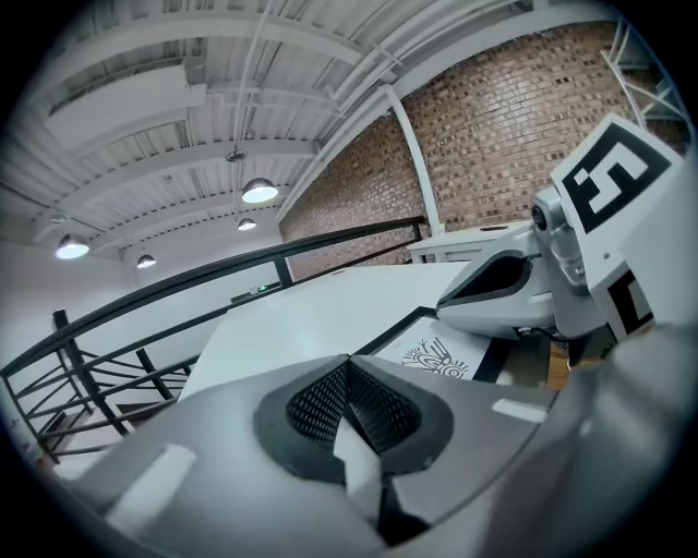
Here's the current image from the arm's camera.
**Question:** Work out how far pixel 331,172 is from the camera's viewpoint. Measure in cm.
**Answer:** Approx. 281.3 centimetres.

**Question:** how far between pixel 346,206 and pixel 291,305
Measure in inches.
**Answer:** Approx. 106.0 inches.

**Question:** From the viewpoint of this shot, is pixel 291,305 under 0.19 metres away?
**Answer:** No.

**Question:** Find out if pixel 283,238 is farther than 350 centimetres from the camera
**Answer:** Yes.

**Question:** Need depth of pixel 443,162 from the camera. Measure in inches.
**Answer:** Approx. 54.1 inches.

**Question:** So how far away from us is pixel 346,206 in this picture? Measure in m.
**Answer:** Approx. 2.784 metres.

